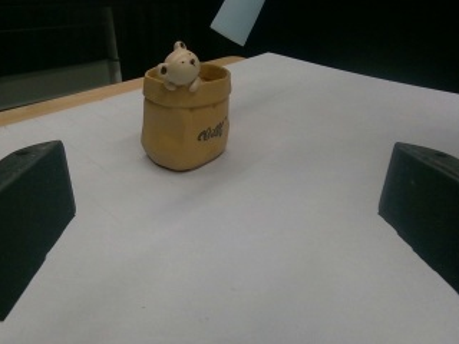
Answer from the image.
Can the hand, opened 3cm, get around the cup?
No.
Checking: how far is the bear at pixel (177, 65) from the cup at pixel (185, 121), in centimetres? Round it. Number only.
5
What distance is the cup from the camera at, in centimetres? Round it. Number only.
25
